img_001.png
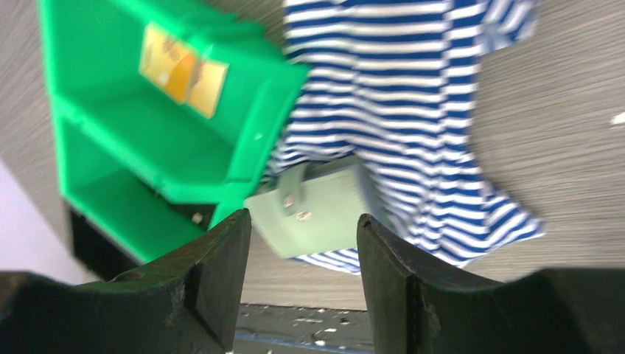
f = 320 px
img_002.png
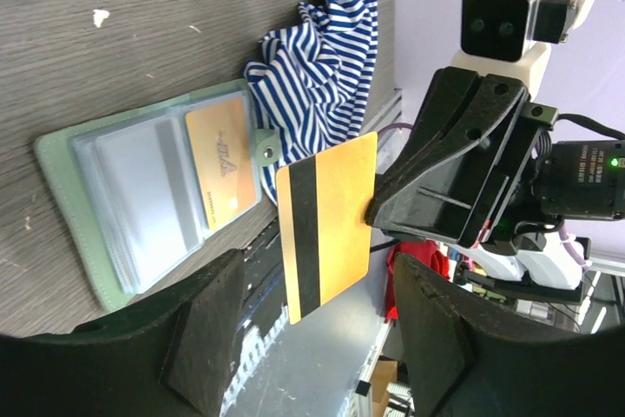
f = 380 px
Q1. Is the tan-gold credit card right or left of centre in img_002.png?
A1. left

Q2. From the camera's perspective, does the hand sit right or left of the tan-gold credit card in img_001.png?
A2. right

